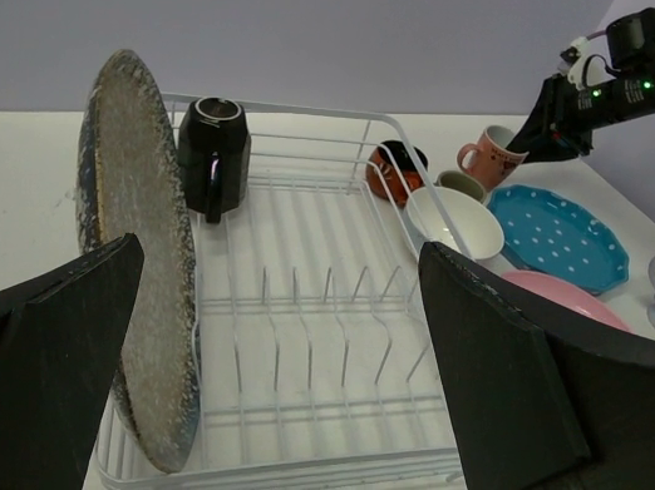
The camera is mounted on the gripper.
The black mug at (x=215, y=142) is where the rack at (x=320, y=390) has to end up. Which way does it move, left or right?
left
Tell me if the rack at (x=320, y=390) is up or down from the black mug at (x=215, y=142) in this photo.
down
